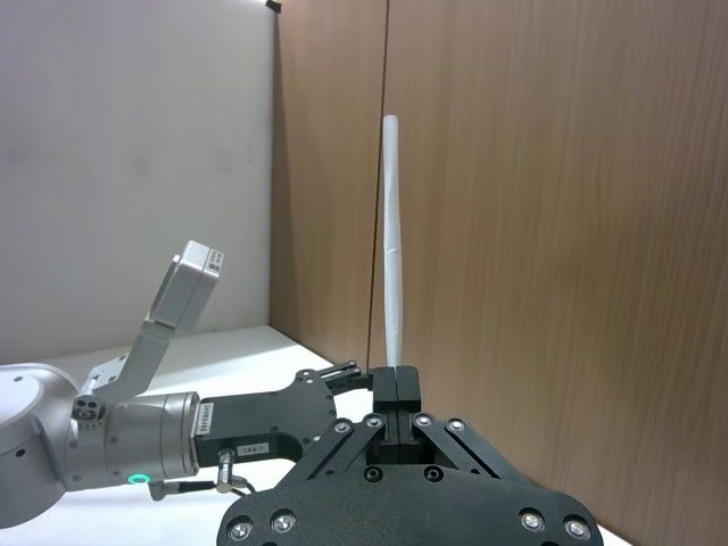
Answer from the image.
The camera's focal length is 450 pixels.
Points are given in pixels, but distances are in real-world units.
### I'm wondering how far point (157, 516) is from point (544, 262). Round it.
~47 cm

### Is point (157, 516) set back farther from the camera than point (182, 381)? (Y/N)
N

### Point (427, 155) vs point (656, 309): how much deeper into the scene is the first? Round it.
Around 20 cm, I think.

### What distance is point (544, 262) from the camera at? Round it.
Looks like 47 cm.

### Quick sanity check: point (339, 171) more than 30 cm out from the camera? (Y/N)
Y

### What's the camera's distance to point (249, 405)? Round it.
Maybe 32 cm.

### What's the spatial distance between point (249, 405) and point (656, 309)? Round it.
Looks like 35 cm.

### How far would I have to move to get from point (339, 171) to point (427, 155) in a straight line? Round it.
Looks like 20 cm.

